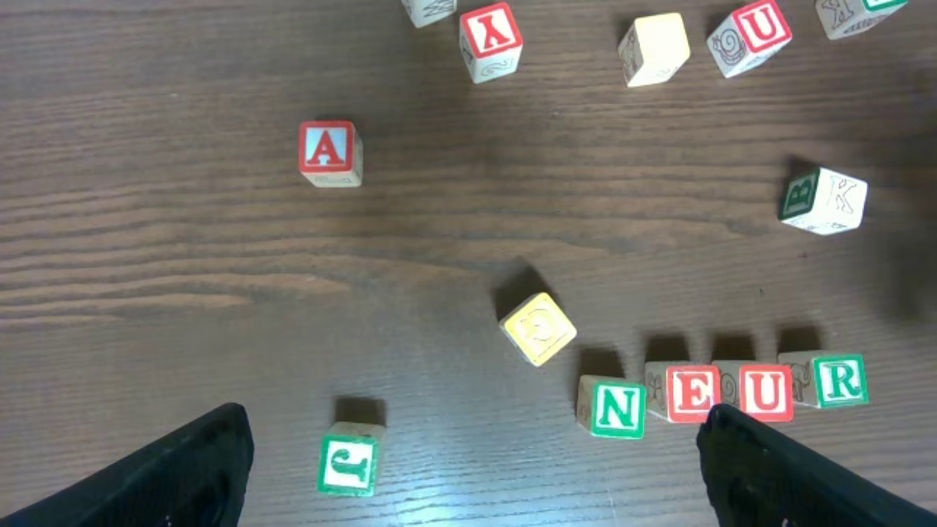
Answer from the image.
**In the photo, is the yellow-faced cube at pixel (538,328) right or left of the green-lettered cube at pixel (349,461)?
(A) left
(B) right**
(B) right

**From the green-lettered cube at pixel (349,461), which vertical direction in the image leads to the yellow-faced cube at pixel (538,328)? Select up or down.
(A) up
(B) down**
(A) up

